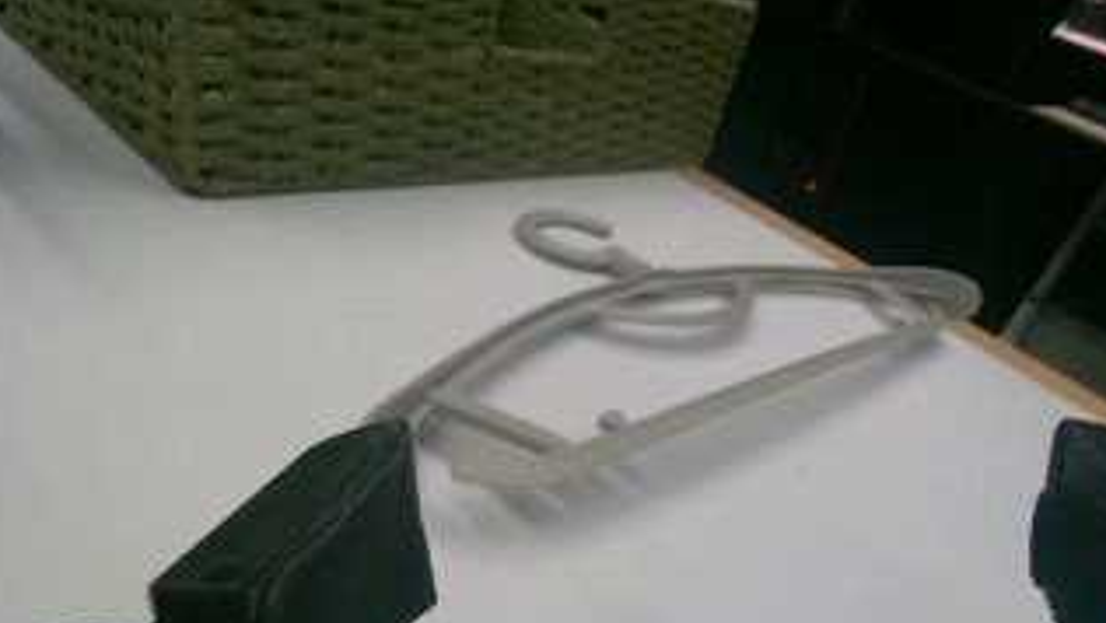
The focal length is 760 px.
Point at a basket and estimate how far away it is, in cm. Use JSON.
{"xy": [278, 89], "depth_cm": 32.3}
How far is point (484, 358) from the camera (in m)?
0.28
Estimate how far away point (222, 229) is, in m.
0.31
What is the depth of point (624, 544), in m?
0.23
